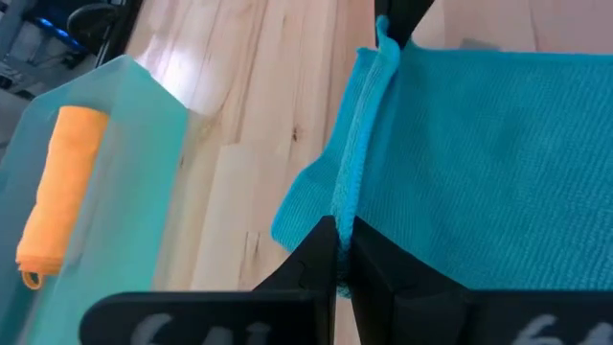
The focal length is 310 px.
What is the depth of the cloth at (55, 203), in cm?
29.7
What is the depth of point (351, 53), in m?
0.222
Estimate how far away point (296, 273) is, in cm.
6.4
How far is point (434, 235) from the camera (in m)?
0.147
